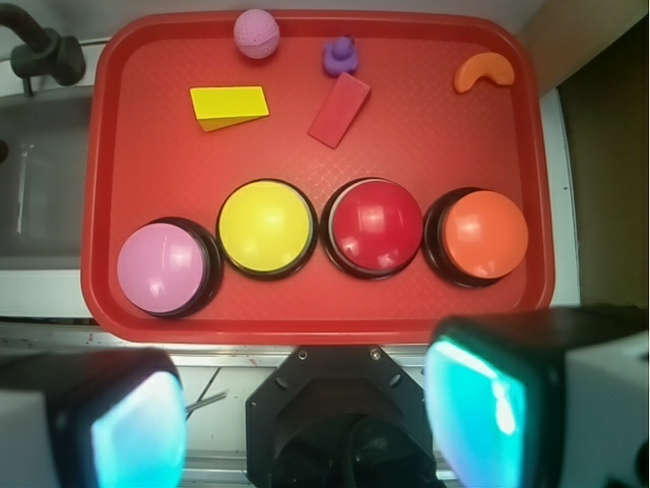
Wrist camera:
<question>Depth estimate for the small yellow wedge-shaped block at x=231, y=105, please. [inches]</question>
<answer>11.3 inches.</answer>
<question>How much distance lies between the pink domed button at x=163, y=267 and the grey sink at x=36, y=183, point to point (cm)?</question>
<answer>18.3 centimeters.</answer>
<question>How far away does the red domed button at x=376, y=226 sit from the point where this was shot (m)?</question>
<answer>0.260 meters.</answer>
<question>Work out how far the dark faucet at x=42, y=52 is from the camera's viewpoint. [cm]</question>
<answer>27.8 centimeters.</answer>
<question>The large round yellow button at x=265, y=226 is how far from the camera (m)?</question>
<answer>0.258 meters.</answer>
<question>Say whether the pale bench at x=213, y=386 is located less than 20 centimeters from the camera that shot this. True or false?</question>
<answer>False.</answer>
